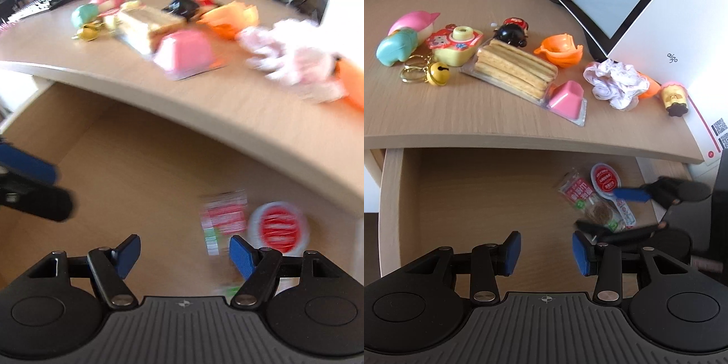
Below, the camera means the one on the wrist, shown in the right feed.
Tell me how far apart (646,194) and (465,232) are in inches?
8.09

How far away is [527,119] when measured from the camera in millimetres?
153

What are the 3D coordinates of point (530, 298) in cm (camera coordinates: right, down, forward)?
(-0.5, 3.7, 6.1)

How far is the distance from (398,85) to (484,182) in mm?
148

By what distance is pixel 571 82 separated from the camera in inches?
6.55

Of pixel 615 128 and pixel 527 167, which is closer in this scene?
pixel 615 128

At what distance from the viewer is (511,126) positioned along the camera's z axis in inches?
5.72

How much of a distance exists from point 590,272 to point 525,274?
0.454 ft

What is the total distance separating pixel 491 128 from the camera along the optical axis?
13.8cm

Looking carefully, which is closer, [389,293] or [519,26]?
[389,293]

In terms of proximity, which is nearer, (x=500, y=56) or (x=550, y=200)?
(x=500, y=56)

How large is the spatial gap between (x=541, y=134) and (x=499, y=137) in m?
0.032

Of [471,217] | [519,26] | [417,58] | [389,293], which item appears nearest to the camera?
[389,293]

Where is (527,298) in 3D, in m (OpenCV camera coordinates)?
(-0.006, 0.038, 0.061)

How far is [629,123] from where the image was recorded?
21.3cm

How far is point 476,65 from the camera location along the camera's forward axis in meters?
0.138

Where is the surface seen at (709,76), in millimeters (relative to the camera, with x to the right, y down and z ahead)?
(290, -192, 258)

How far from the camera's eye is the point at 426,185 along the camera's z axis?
0.208 m

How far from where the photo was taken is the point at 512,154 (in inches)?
10.65

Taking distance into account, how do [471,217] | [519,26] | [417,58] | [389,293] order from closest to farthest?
[389,293] → [417,58] → [519,26] → [471,217]

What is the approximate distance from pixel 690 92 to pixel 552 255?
36.9cm

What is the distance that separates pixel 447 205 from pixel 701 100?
0.428 m

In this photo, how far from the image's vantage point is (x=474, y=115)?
13.6 cm
